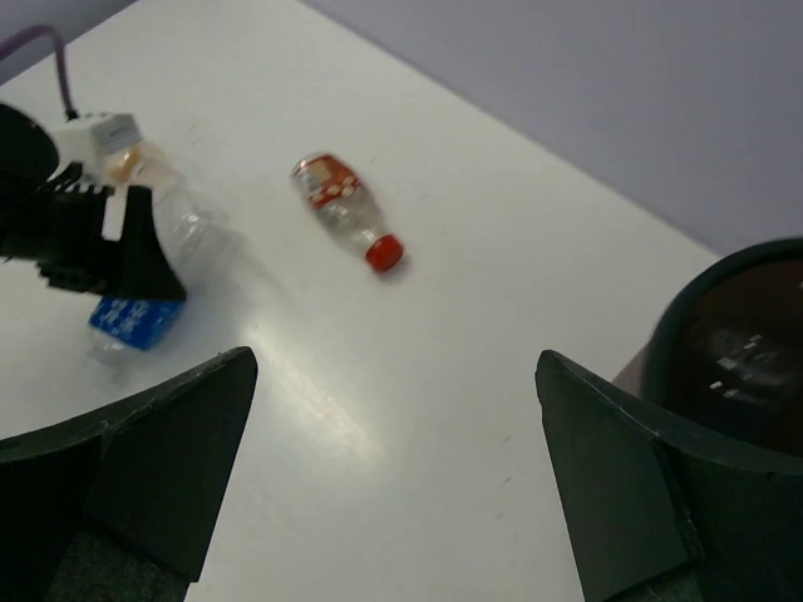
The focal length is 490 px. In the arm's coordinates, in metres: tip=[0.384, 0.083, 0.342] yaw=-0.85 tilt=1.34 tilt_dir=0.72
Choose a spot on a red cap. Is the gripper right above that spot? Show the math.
Red cap: pixel (385, 251)
Spot straight below the gripper: (413, 481)
Gap right in the picture ~ -0.027 m
Gap up in the picture ~ 0.213 m
Picture right, in the arm's axes = (cos(yaw), sin(yaw)) = (cos(-0.85), sin(-0.85)) = (0.660, -0.751)
Picture up, in the arm's axes = (-sin(yaw), cos(yaw)) = (0.751, 0.660)
Move = gap right * picture right + gap up * picture up = -0.027 * (0.660, -0.751) + 0.213 * (0.751, 0.660) = (0.142, 0.161) m
Goal = tip + move = (0.384, 0.083) + (0.142, 0.161) = (0.526, 0.244) m
Length of the move = sqrt(0.142**2 + 0.161**2) = 0.215 m
Lined up (within 0.02 m)? 0.215 >= 0.02, so no
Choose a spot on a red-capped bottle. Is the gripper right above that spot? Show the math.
Red-capped bottle: pixel (324, 181)
Spot straight below the gripper: (413, 481)
Gap right in the picture ~ -0.093 m
Gap up in the picture ~ 0.295 m
Picture right, in the arm's axes = (cos(yaw), sin(yaw)) = (cos(-0.85), sin(-0.85)) = (0.660, -0.751)
Picture up, in the arm's axes = (-sin(yaw), cos(yaw)) = (0.751, 0.660)
Move = gap right * picture right + gap up * picture up = -0.093 * (0.660, -0.751) + 0.295 * (0.751, 0.660) = (0.160, 0.265) m
Goal = tip + move = (0.384, 0.083) + (0.160, 0.265) = (0.544, 0.348) m
Length of the move = sqrt(0.160**2 + 0.265**2) = 0.310 m
Lined up (within 0.02 m)? 0.310 >= 0.02, so no
